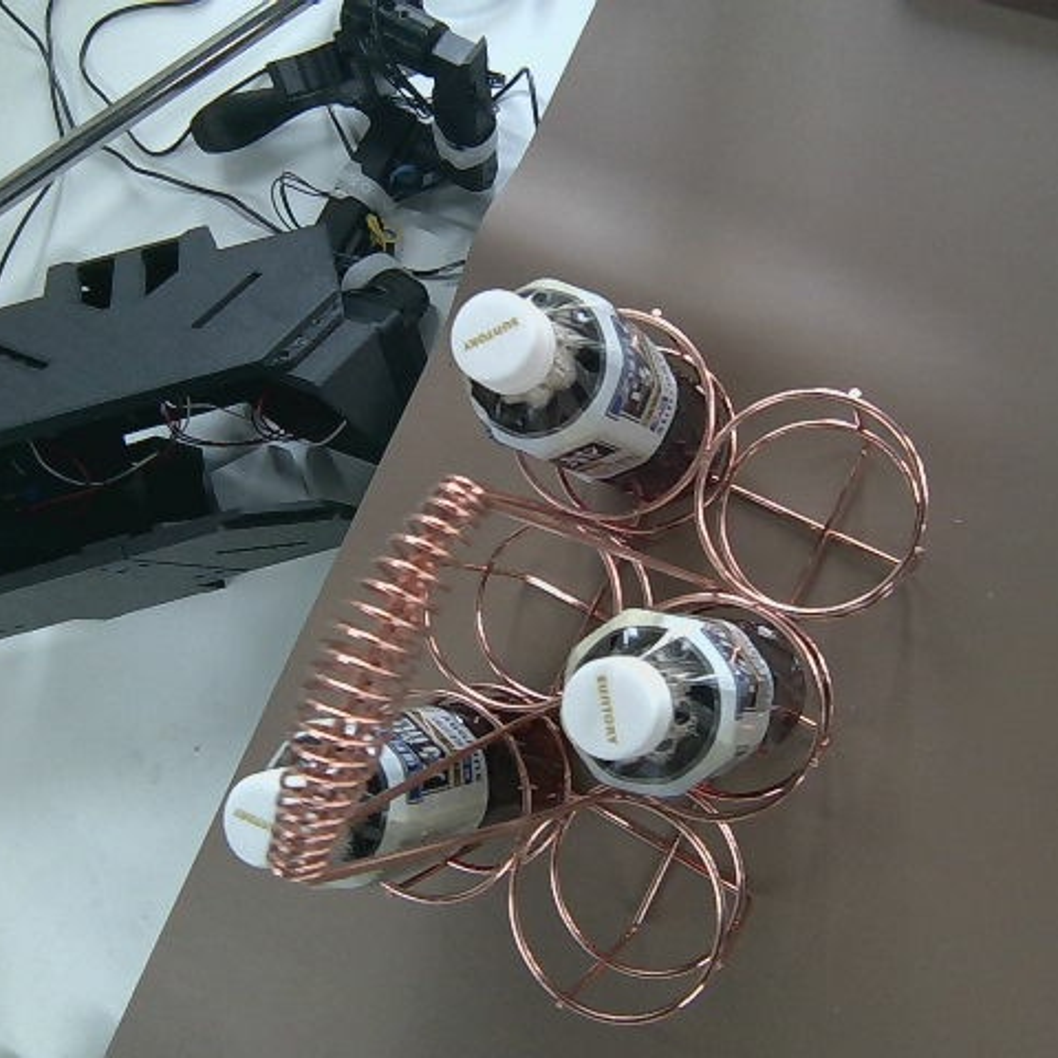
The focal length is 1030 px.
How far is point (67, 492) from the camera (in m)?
0.616
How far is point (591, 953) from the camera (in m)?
0.506
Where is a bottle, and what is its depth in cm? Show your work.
Pixel: (576, 391)
Edges: (546, 459), (610, 305)
Size in the image = √((610 − 546)² + (459 − 305)²) = 167 px
Physical size ≈ 5.8 cm
Distance from the camera = focal length × physical size ÷ size in the image = 1030 × 5.8 ÷ 167 = 35.8 cm
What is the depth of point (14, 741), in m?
0.726
